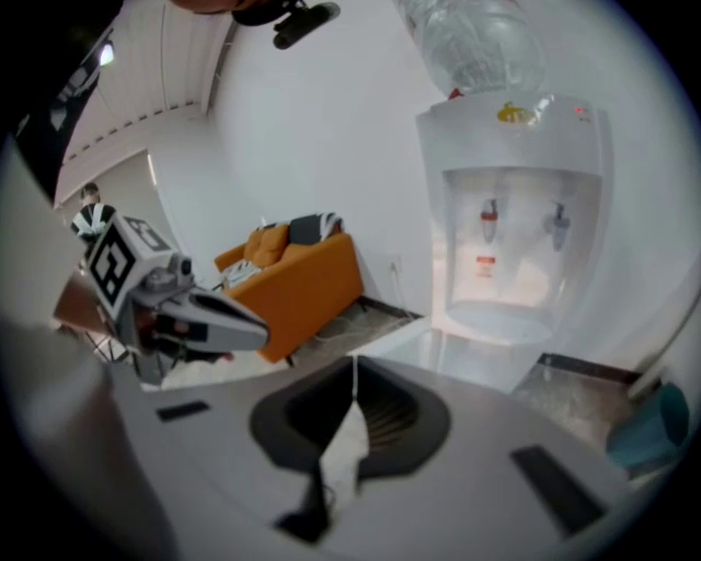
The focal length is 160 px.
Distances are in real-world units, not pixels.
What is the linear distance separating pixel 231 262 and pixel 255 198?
0.786 metres

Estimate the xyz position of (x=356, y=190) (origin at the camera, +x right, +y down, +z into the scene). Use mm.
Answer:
(11, -391, 695)

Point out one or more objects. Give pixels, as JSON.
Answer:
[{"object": "dispenser", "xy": [515, 209]}]

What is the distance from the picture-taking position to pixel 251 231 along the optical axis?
222.6cm

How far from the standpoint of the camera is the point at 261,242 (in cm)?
130.8

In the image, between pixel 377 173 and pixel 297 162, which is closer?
pixel 377 173

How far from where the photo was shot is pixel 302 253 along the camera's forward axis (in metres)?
0.700

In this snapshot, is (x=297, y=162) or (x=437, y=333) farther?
(x=297, y=162)

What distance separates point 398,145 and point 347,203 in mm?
362

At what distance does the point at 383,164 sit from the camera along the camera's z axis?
549 millimetres

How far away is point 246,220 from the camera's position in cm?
209.4

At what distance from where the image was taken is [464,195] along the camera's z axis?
0.230 metres

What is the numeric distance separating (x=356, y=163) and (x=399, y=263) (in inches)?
18.99

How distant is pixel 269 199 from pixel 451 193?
151.0 centimetres

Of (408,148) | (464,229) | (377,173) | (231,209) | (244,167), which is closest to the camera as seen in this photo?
(464,229)

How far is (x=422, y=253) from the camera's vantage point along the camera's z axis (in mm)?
641

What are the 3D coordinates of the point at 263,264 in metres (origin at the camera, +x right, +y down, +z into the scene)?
(-0.670, -0.086, 1.123)

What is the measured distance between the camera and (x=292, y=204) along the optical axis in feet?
3.588
